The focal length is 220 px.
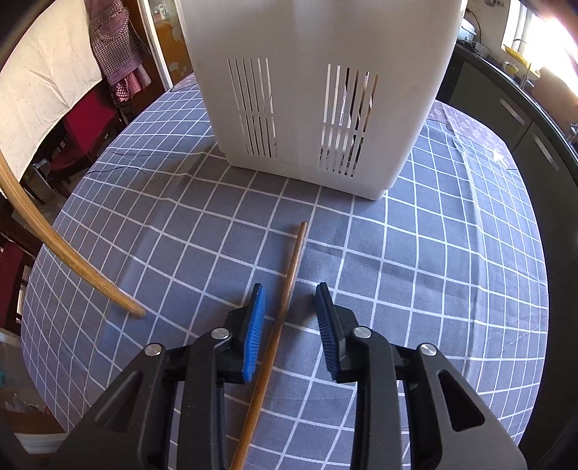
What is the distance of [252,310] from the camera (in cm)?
9.5

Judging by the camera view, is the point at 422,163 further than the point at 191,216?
Yes

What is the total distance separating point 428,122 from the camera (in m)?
0.214

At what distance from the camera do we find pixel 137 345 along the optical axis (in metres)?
0.114

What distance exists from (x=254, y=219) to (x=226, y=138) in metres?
0.065

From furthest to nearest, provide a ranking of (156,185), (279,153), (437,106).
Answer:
(437,106)
(156,185)
(279,153)

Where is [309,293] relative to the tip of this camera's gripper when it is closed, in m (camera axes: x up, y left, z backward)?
(0.004, -0.012, -0.001)

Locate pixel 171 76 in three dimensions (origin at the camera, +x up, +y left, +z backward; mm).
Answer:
(883, 629, -845)

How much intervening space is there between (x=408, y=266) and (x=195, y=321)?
143 millimetres

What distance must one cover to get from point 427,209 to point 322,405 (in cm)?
16.1

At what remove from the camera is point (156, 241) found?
0.489ft

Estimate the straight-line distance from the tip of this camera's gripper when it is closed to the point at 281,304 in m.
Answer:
0.006

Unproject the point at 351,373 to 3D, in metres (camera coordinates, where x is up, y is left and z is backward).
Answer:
(-0.046, -0.022, -0.064)

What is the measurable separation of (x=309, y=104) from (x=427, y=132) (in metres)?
0.191

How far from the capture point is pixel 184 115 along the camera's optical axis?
0.752 ft

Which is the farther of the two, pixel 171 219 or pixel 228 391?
pixel 171 219

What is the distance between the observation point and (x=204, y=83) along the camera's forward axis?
0.105 meters

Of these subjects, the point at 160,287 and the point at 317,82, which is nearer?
the point at 317,82

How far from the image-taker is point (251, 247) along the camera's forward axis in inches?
5.71

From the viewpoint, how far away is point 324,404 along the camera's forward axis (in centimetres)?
10.0

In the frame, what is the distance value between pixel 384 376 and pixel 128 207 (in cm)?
22.1

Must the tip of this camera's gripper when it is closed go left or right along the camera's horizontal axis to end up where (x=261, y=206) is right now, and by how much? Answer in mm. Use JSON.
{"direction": "left", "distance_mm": 20}

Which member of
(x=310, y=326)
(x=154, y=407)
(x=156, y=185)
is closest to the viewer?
(x=154, y=407)

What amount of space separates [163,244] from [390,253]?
0.162 metres

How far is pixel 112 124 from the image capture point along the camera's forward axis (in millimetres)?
909

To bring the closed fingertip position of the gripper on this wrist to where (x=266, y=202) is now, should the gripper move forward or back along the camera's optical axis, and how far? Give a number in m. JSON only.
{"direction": "forward", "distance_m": 0.031}

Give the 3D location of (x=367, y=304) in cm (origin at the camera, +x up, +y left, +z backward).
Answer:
(-4.0, -4.9, -12.5)
